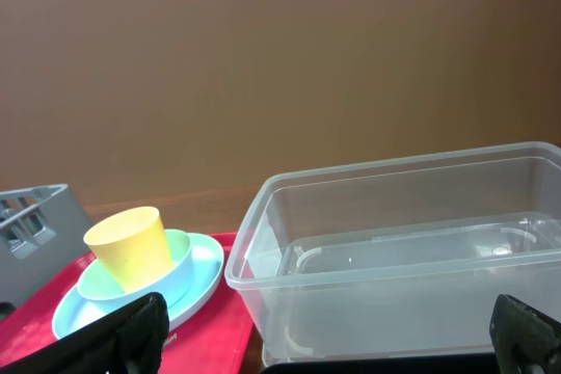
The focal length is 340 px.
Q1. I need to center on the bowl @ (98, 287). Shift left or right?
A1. Easy: left.

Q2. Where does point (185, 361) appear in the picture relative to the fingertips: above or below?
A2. In the picture, point (185, 361) is below the fingertips.

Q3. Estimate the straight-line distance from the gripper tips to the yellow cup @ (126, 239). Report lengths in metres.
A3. My estimate: 0.314 metres.

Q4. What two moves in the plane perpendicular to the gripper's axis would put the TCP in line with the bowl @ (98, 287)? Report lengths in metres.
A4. The alignment correction needed for the bowl @ (98, 287) in the gripper's own frame is 0.246 metres left and 0.173 metres down.

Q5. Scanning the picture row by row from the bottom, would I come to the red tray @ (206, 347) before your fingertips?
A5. Yes.

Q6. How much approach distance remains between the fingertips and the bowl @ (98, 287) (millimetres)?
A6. Approximately 203 millimetres.

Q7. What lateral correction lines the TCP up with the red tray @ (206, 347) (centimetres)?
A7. 11.5 centimetres left to line up with the red tray @ (206, 347).

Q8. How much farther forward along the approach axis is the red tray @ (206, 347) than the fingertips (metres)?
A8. 0.148 metres from the fingertips.

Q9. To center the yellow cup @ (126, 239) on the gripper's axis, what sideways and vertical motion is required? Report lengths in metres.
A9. The alignment correction needed for the yellow cup @ (126, 239) in the tool frame is 0.204 metres left and 0.116 metres down.

